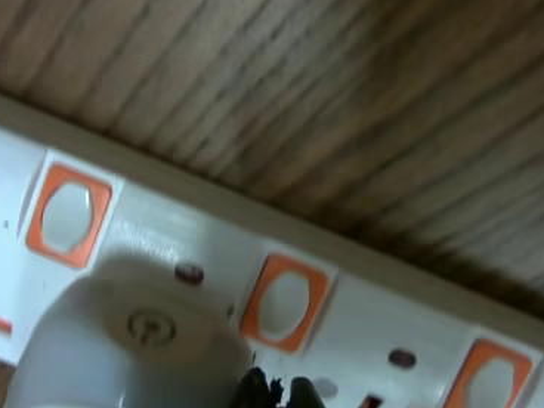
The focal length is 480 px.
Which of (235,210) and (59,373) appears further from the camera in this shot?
(235,210)

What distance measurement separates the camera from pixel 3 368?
17.2cm

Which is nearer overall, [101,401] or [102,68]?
[101,401]

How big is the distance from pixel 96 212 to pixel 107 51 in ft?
0.132

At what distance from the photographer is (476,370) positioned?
0.371ft

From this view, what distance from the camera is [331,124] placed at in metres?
0.119

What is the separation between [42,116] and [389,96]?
0.086 m

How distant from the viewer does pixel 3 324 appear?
128 millimetres

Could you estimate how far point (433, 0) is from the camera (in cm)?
10.4

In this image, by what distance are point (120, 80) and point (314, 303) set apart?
2.88 inches

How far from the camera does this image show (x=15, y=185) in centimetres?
11.0

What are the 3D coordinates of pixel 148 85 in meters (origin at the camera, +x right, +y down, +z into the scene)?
(-0.031, -0.030, 0.122)

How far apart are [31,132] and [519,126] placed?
0.114 m

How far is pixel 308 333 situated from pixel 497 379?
0.048 meters

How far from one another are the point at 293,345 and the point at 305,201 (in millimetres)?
37

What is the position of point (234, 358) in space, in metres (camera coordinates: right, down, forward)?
(-0.008, 0.031, 0.097)

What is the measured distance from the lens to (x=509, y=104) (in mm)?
110

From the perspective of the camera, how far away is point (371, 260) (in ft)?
0.394

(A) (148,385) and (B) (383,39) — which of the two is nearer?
(A) (148,385)

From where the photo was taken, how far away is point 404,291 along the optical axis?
4.46 inches

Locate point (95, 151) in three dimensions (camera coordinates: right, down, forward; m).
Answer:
(-0.042, -0.012, 0.116)
